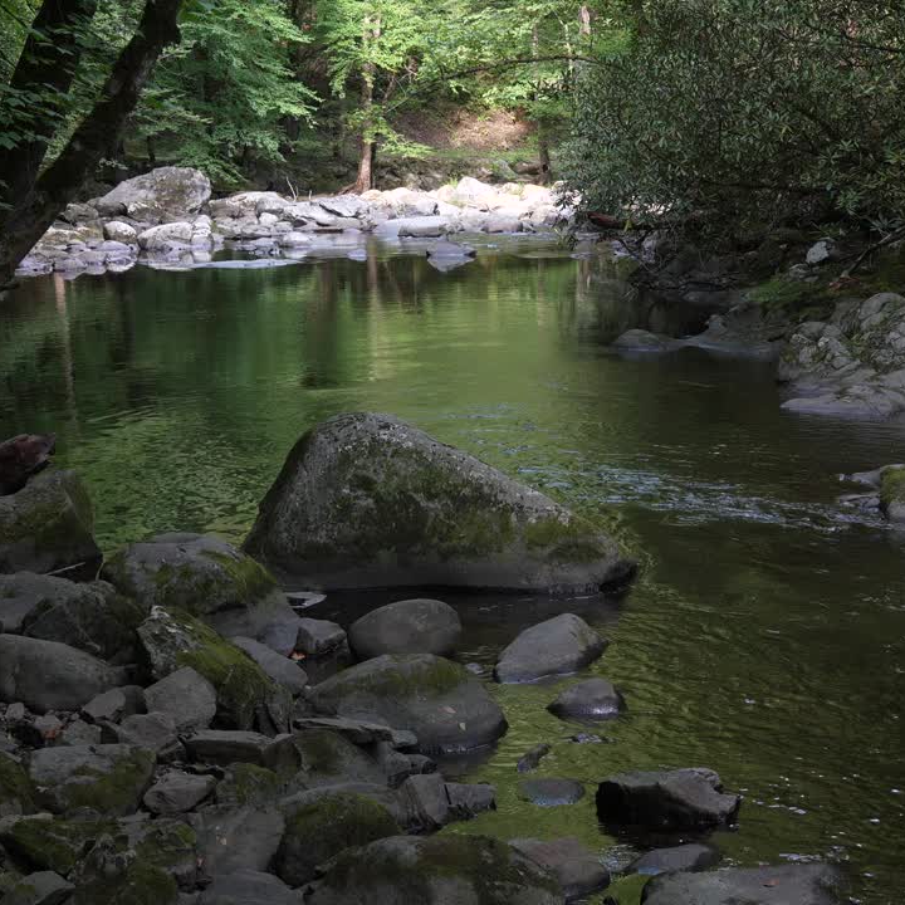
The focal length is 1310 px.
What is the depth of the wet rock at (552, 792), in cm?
621.1
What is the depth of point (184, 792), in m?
5.531
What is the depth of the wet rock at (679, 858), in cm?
552.3
